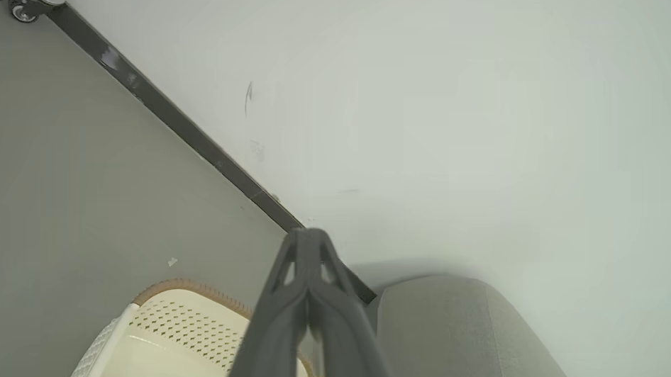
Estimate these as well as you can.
More than 200 mm between the camera and the point at (544, 5)? (Y/N)
Y
I want to know how far the point at (292, 64) is from the camera. [millimetres]
The camera is 545 mm from the point at (292, 64).
which is deeper the point at (503, 55) or the point at (416, 366)
The point at (416, 366) is more distant.
Say the depth of the point at (163, 265). [millimetres]
The camera is 516 mm from the point at (163, 265).
Depth to the point at (303, 138), please. [millimetres]
630 mm or so.
How far away from the viewer does the point at (215, 361) sit in millimetres?
483 mm or so.
